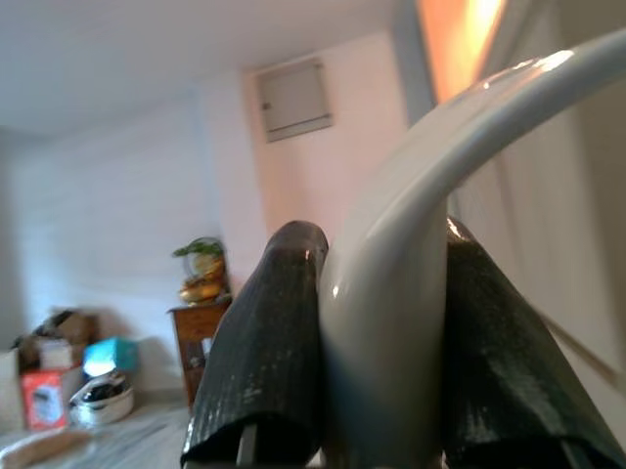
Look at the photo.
**Question:** How far does the camera sit from the spot at pixel (356,346) in metres?
**Answer:** Roughly 0.058 m from the viewpoint.

**Question:** Say how far the spot at pixel (402,450) is from the spot at pixel (356,346). Give it in metres.
**Answer:** 0.019 m

**Question:** What's the as-the-crow-flies distance from the spot at pixel (419,442) to the spot at pixel (465,286) in metres?
**Answer:** The distance is about 0.025 m.

